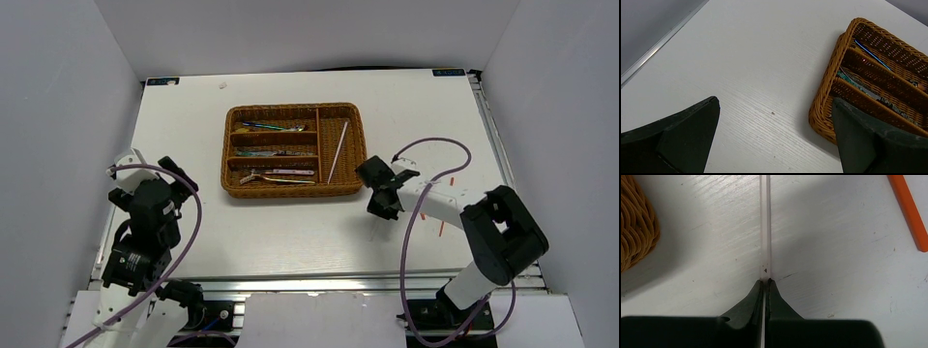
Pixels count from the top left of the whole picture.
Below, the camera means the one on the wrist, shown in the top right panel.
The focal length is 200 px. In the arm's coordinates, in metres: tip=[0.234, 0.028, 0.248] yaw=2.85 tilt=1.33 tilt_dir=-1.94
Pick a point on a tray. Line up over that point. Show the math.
Tray: at (822, 107)
Spot straight below the gripper: (741, 142)
Gap right in the picture ≈ 0.131 m
Gap up in the picture ≈ 0.057 m
Picture right, in the arm's axes = (cos(yaw), sin(yaw)) = (cos(2.85), sin(2.85)) = (-0.958, 0.287)
Picture up, in the arm's axes = (-sin(yaw), cos(yaw)) = (-0.287, -0.958)
Move = gap right * picture right + gap up * picture up = 0.131 * (-0.958, 0.287) + 0.057 * (-0.287, -0.958) = (-0.142, -0.017) m
Goal = tip + move = (0.234, 0.028) + (-0.142, -0.017) = (0.092, 0.011) m
Length of the move = sqrt((-0.142)^2 + (-0.017)^2) = 0.143 m
Already lined up (within 0.02 m)? 0.143 >= 0.02, so no
